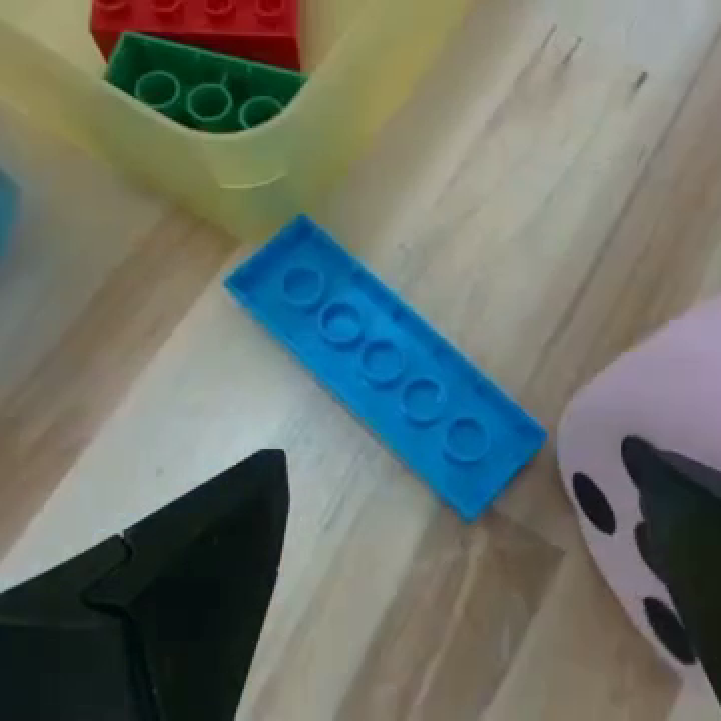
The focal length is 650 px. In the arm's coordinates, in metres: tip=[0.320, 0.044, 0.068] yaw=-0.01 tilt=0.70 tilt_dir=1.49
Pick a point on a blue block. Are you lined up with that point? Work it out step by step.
Blue block: pixel (463, 437)
Spot straight below the gripper: (440, 530)
Error right in the image: about 0.007 m
Error up in the image: about 0.025 m
Image right, in the arm's axes = (cos(yaw), sin(yaw)) = (cos(-0.01), sin(-0.01)) = (1.000, -0.010)
Image up, in the arm's axes = (-sin(yaw), cos(yaw)) = (0.010, 1.000)
Move = error right * image right + error up * image up = 0.007 * (1.000, -0.010) + 0.025 * (0.010, 1.000) = (0.007, 0.025) m
Target = tip + move = (0.320, 0.044) + (0.007, 0.025) = (0.327, 0.069) m
Length of the move = sqrt(0.007^2 + 0.025^2) = 0.026 m
Lined up (within 0.02 m)? 0.026 >= 0.02, so no
